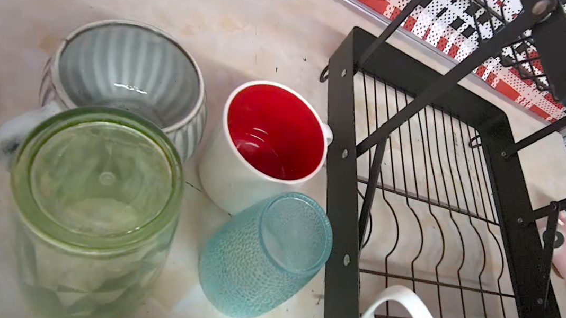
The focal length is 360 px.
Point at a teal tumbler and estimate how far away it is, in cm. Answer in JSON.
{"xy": [261, 259], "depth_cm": 21.8}
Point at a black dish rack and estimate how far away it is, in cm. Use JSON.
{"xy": [430, 211], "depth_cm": 42.6}
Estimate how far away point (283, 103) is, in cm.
29.9
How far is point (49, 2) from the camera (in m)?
0.29
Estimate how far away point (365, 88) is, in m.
0.46
